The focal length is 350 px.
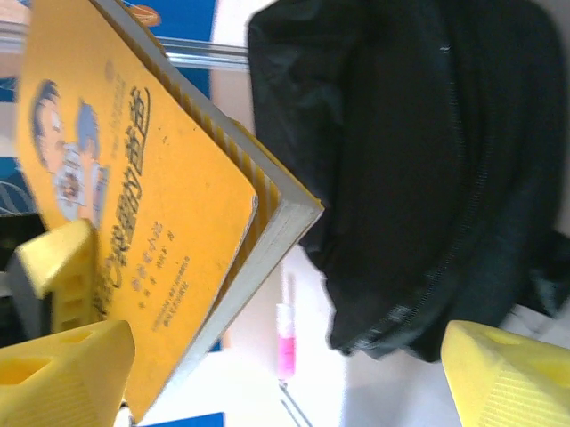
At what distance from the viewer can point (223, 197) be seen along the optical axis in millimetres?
107

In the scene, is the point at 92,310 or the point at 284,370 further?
the point at 284,370

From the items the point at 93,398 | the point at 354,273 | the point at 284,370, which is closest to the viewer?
the point at 93,398

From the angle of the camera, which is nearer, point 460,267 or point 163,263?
point 163,263

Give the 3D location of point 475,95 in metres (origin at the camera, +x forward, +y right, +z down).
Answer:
(0.173, 0.096, -0.059)

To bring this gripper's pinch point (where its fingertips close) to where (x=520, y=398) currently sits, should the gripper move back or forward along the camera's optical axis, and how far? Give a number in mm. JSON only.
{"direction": "back", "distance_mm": 29}

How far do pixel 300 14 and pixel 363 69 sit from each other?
106 mm

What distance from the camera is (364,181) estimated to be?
292mm

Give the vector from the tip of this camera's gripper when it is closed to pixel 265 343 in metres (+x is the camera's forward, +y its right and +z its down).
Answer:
(0.649, -0.038, 0.244)

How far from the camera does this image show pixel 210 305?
118 mm

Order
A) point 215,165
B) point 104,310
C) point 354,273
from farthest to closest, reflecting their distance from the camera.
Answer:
point 354,273, point 104,310, point 215,165

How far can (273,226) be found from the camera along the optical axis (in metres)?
0.10

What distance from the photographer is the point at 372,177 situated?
279 mm

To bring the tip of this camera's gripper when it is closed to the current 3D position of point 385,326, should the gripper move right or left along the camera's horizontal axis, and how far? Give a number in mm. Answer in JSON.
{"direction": "right", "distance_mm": 60}

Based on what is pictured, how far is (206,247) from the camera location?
0.12 m

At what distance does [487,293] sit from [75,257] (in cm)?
22.6

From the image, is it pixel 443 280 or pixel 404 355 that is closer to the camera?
pixel 443 280

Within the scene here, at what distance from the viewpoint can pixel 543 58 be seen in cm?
17.9

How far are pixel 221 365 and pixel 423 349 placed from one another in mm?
580

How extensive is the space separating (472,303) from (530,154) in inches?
3.68

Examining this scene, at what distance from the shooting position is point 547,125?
17.7 cm

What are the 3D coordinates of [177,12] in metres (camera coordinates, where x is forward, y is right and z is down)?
(0.653, -0.199, -0.378)

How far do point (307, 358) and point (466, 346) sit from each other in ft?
1.82

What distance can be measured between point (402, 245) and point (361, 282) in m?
0.06

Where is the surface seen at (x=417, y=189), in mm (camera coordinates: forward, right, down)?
(219, 84, -15)

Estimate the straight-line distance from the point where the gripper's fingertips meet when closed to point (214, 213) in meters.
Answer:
0.04

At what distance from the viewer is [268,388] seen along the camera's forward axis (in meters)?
0.74
